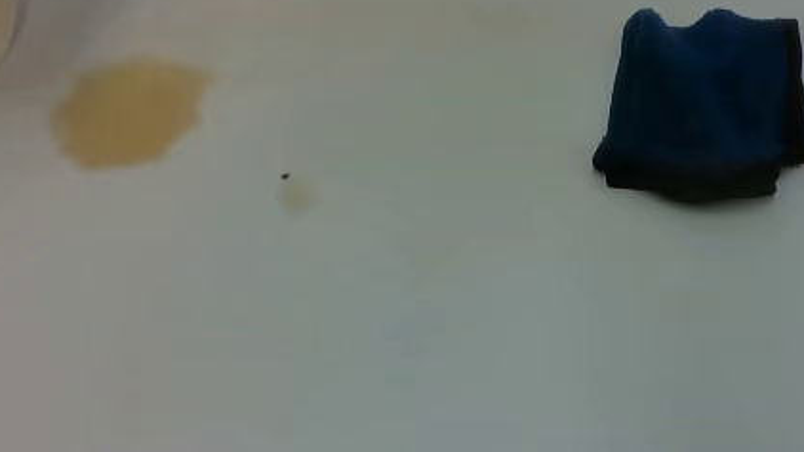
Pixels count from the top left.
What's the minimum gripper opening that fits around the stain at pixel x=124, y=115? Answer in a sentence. The span of the stain at pixel x=124, y=115 from edge to edge is 3.1 inches.
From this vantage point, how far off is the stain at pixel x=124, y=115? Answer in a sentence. The camera depth at the stain at pixel x=124, y=115 is 24.6 inches.
